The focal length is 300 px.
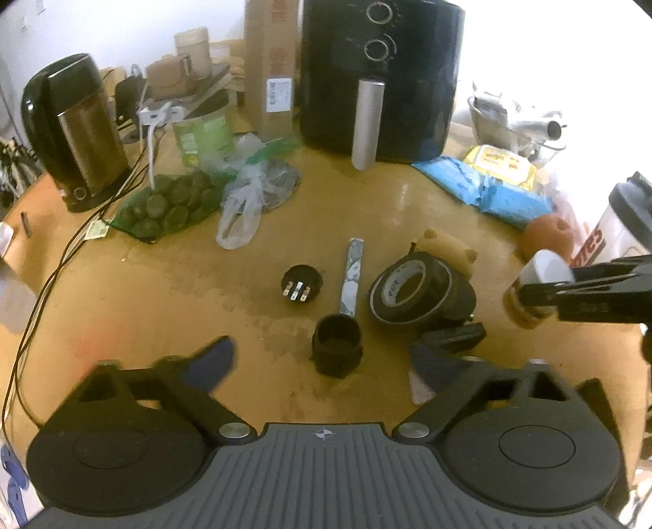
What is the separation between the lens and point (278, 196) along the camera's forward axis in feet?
1.291

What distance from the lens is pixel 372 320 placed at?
29.1cm

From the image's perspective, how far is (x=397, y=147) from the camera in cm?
44.2

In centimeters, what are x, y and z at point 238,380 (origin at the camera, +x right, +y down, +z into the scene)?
(-7.5, 9.7, 25.0)

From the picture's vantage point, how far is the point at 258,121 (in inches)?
18.77

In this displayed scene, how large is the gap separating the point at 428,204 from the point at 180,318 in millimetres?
350

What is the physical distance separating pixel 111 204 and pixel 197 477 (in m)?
0.497

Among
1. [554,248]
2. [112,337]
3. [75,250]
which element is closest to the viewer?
[112,337]

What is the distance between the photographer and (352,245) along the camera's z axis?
1.110 ft

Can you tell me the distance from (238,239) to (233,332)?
120mm

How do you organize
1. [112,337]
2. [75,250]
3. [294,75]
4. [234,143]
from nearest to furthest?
[112,337] → [75,250] → [294,75] → [234,143]

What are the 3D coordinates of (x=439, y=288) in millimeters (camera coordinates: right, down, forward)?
(100, 15, 248)

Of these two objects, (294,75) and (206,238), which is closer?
(206,238)

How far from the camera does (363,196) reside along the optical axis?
0.410m

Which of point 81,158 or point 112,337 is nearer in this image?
point 112,337

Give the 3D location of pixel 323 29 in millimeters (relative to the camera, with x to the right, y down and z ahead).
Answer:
(0, -330, 316)

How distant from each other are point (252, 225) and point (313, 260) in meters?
0.092

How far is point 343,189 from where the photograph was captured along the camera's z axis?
41.8 cm

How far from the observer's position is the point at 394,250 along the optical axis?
1.146 ft

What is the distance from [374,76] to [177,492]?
0.441 meters

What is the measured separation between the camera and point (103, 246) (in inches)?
13.62

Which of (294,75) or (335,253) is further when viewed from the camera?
(294,75)

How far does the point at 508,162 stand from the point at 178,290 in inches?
20.79
